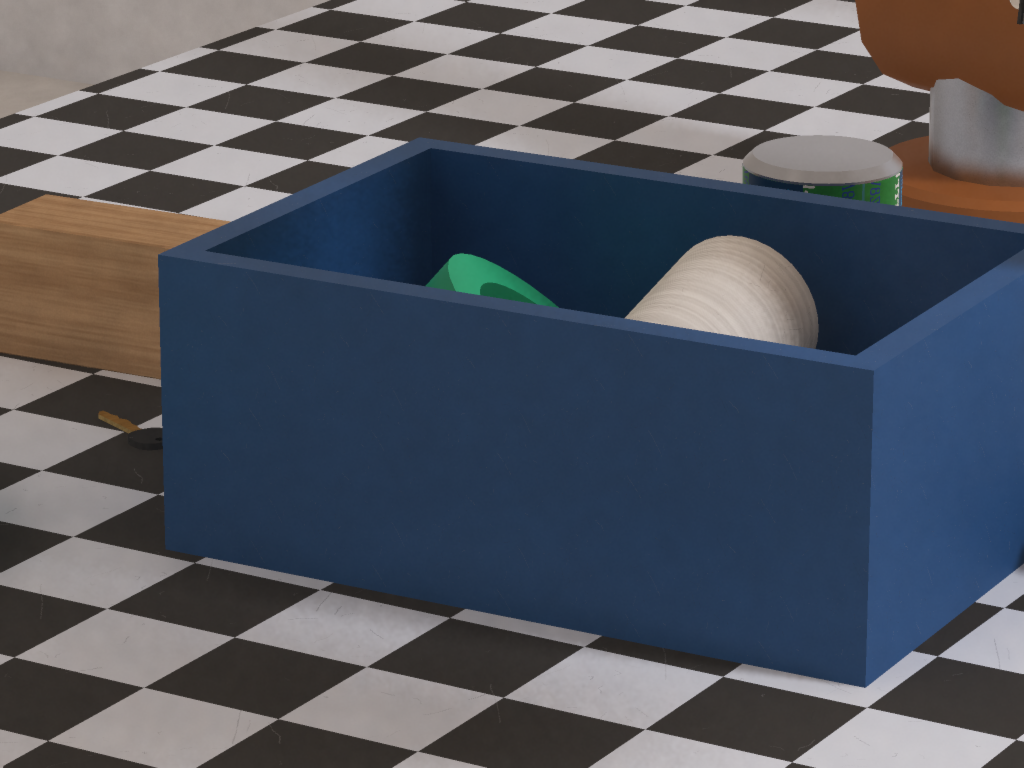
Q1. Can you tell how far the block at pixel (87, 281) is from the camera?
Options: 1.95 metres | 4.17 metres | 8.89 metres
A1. 1.95 metres

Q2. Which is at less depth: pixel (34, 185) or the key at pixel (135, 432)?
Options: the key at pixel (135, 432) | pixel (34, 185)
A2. the key at pixel (135, 432)

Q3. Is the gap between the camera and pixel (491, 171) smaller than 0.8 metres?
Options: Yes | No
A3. No

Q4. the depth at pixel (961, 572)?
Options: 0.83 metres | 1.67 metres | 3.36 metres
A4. 1.67 metres

